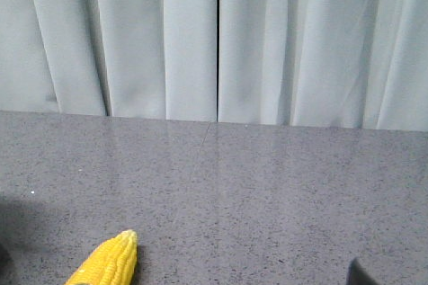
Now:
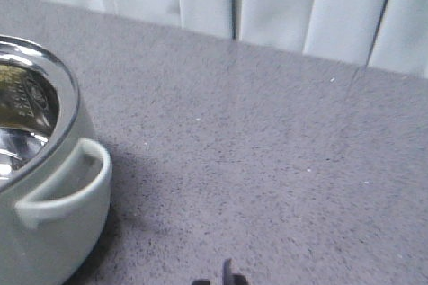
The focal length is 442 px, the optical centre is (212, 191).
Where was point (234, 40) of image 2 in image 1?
[107, 116]
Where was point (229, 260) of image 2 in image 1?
hidden
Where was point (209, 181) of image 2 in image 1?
[94, 208]
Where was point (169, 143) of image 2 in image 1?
[55, 189]
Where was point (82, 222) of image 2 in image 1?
out of view
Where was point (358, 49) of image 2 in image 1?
[207, 109]
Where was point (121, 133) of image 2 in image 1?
[9, 188]
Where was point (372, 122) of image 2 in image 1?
[225, 155]
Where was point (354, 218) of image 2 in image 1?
[216, 214]
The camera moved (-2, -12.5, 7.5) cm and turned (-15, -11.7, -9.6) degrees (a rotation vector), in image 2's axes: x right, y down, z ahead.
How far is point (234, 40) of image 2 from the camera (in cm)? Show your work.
In image 1: (107, 116)
Lens distortion: small
Without the rotation = (107, 116) rotated by (15, 11.7, 9.6) degrees = (219, -18)
Parallax in y = -18 - 40 = -58 px
Pixels from centre = -18 - 191 = -209 px
Depth = (focal length · move down - pixels from centre · move ahead) / parallax = (442 · (-12.5) - (-209) · 7.5) / (-58) = (-5525 - (-1567.5)) / (-58) = -3957.5 / (-58) = 68.2 cm
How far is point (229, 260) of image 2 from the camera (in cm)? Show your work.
In image 1: hidden, so can't triangulate
Depth ≈ 39.5 cm
